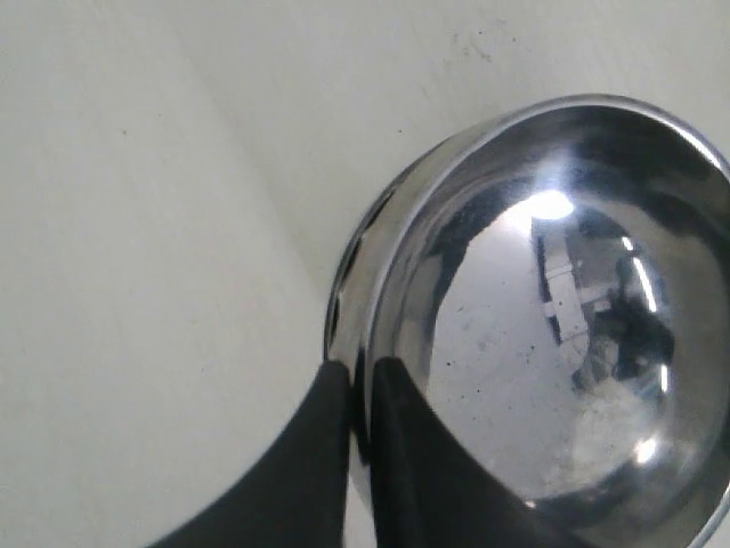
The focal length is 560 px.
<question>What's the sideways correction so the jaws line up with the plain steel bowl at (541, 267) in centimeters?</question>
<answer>right: 5.9</answer>
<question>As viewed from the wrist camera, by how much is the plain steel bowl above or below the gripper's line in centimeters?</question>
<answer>up: 0.3</answer>
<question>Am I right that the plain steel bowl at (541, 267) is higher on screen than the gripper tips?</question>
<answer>yes</answer>
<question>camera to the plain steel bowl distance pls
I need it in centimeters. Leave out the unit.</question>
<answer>18.4</answer>
